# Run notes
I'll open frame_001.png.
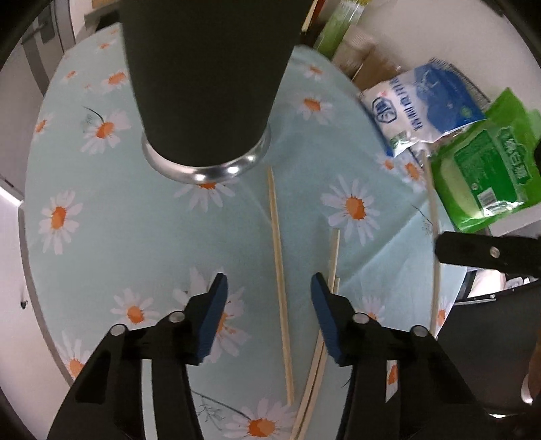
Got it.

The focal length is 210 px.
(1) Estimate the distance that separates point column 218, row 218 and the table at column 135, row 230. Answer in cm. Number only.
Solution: 6.6
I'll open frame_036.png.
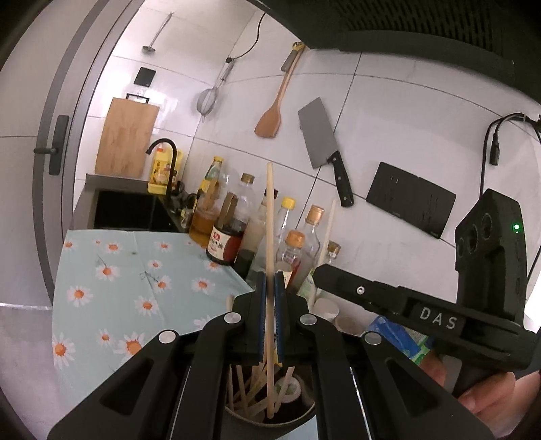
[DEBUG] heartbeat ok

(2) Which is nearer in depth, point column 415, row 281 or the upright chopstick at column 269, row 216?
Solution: upright chopstick at column 269, row 216
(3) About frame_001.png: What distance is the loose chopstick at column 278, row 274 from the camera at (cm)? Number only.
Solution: 14.9
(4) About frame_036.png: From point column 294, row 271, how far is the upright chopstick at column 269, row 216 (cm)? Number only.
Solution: 32.1
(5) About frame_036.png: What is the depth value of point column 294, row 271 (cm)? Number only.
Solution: 43.5
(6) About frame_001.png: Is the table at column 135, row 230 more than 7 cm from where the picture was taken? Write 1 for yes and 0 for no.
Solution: 1
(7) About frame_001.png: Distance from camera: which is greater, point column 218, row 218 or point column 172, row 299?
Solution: point column 218, row 218
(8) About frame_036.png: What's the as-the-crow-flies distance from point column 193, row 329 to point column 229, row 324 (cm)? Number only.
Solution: 32.0
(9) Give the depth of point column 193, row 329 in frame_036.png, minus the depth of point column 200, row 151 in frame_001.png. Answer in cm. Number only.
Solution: 19.9
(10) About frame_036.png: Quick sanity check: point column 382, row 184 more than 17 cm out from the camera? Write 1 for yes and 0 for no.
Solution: 1
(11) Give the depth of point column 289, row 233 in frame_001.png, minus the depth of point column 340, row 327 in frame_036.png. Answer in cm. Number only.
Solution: -19.1
